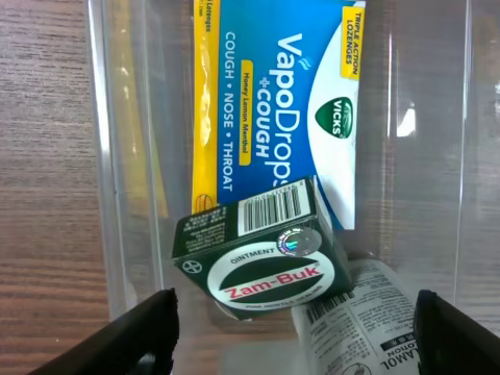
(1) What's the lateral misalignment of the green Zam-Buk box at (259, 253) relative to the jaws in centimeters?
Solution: 1.4cm left
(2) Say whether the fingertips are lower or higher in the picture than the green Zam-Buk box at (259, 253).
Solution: Lower
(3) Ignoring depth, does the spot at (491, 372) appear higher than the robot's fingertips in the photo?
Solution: Nope
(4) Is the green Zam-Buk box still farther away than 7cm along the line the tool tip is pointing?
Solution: Nope
